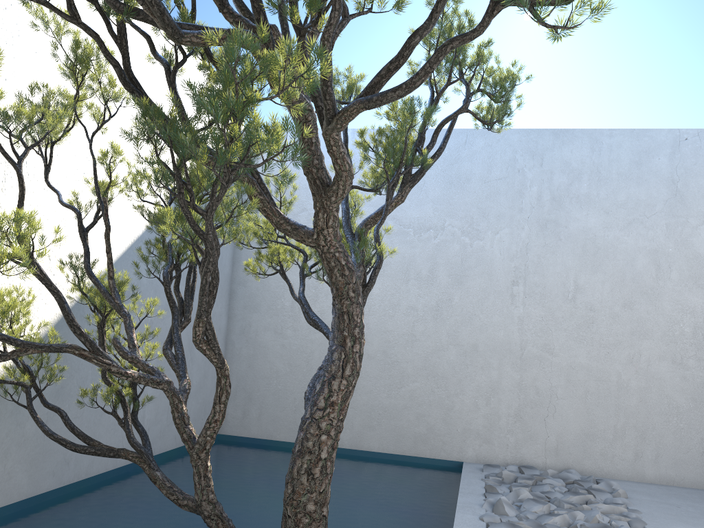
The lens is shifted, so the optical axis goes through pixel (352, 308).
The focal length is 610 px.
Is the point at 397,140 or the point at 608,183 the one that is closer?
the point at 397,140

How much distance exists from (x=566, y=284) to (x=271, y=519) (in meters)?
2.98

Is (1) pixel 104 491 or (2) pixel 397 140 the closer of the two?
(2) pixel 397 140

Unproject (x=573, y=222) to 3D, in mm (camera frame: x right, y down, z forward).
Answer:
(1776, -687, 4871)

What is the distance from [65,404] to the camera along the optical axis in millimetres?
3371

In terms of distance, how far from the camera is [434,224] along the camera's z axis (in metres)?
5.10

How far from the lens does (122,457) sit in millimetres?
2531

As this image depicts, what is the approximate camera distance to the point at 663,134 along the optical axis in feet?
15.6

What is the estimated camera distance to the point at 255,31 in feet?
6.50

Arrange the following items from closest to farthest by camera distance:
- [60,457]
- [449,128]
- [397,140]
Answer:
[397,140], [449,128], [60,457]

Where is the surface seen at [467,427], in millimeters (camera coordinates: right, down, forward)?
(942, 975, 4947)

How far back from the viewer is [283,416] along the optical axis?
528cm

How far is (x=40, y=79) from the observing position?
9.96ft

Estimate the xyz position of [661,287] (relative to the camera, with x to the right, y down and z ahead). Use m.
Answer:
(2.40, -0.16, 4.71)

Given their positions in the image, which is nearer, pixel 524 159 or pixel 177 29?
pixel 177 29

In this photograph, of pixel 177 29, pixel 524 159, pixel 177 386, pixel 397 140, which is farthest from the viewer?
pixel 524 159

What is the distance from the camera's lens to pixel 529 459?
4.83 meters

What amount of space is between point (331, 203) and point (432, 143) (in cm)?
74

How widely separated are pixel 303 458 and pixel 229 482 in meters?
2.03

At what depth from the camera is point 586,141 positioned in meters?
4.89

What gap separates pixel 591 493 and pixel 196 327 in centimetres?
319

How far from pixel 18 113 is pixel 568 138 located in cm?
414

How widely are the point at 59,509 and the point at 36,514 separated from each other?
127mm
